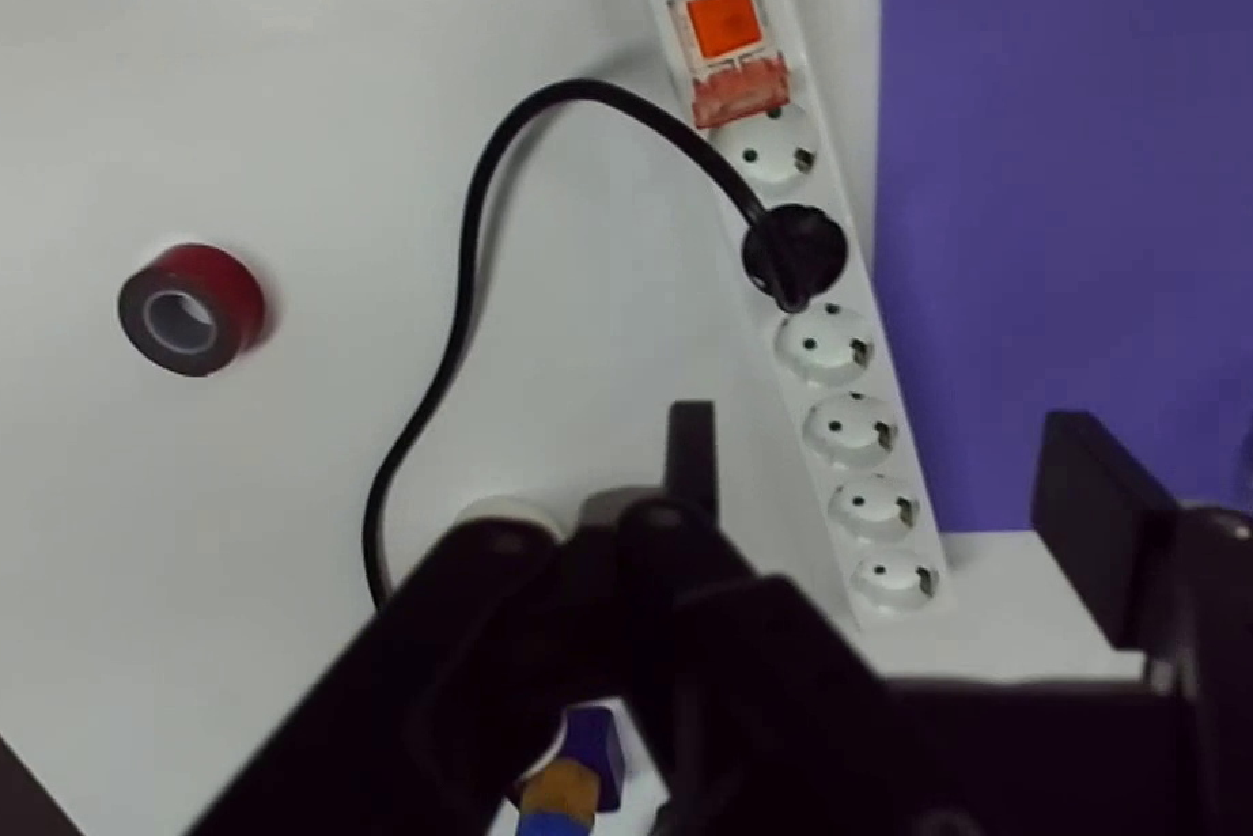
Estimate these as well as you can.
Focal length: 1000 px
Query: Would the red tape roll seen at [192, 310] make it through a 2 centimetres-wide passage? Return JSON.
Result: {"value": false}
Query: Estimate how far from the lens the purple sheet seen at [1183, 131] is. (in cm) Round it. Return JSON.
Result: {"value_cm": 39}
